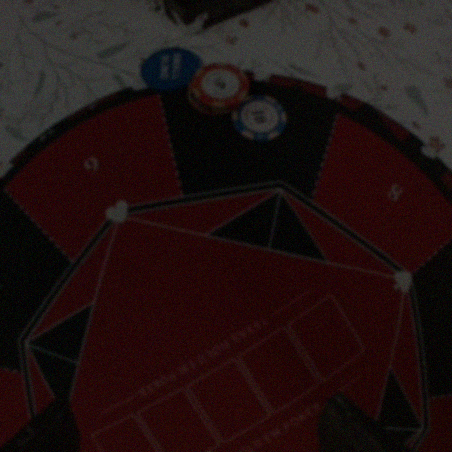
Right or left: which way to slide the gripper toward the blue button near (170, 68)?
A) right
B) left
B
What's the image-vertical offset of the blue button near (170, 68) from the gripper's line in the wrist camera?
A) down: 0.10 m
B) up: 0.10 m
B
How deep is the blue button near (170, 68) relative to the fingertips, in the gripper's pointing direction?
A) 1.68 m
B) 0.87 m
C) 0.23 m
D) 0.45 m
C
